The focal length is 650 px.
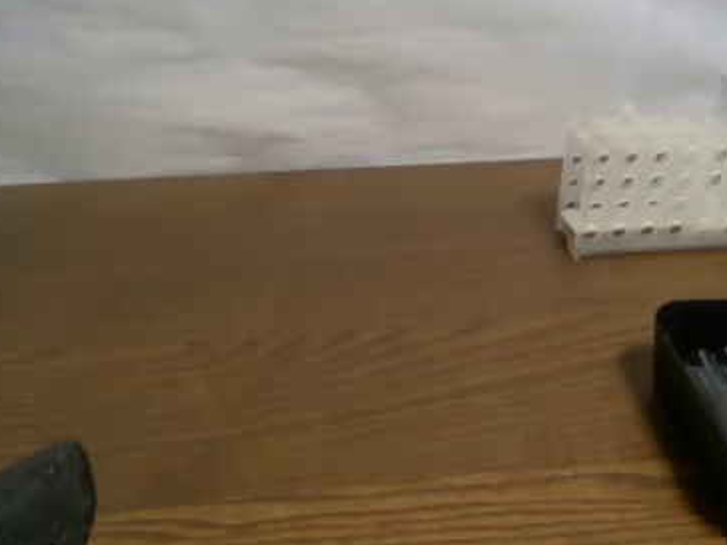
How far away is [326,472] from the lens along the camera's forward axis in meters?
0.321

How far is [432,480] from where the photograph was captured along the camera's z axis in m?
0.312

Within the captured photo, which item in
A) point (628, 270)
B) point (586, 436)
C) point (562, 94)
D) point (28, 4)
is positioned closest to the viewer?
point (586, 436)

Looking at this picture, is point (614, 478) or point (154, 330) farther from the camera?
point (154, 330)

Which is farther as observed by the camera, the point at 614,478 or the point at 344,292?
the point at 344,292

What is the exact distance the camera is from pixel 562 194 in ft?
1.564

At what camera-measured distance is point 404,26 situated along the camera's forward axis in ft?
1.866

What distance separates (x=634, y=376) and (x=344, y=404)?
0.546ft

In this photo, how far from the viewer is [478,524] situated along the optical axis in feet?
0.953

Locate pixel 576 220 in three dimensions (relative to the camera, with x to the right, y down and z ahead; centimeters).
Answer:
(15.9, -3.9, 47.1)

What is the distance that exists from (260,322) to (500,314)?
156mm

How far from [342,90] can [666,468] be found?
1.399ft

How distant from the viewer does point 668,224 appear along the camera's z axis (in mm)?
470

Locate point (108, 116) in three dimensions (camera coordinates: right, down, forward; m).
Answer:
(-0.233, -0.144, 0.604)

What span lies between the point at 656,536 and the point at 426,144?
431 mm

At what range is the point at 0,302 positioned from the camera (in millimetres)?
462

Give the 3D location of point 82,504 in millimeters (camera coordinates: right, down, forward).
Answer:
(-42, 35, 101)

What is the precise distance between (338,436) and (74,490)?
249mm

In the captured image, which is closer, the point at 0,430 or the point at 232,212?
the point at 0,430

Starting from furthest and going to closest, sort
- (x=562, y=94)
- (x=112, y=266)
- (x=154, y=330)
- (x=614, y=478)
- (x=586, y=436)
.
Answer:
1. (x=562, y=94)
2. (x=112, y=266)
3. (x=154, y=330)
4. (x=586, y=436)
5. (x=614, y=478)

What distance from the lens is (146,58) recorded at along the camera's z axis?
578 mm

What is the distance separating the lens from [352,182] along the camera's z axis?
60.6 cm

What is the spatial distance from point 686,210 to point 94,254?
45.1cm
